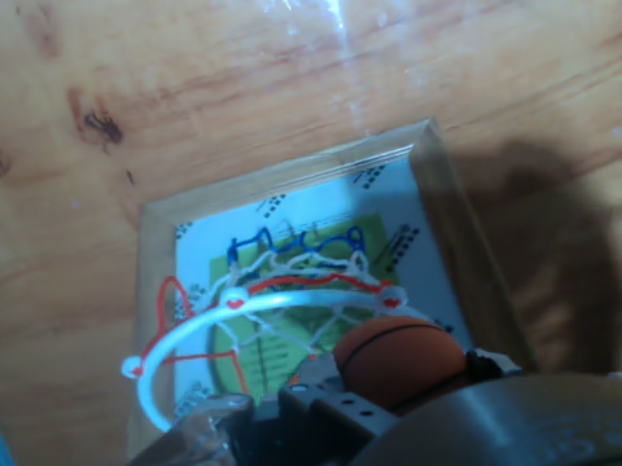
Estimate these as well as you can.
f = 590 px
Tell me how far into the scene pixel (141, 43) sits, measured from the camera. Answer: 48cm
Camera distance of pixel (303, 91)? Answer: 48cm
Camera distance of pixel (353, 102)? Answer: 48cm
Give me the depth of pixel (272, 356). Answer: 39cm
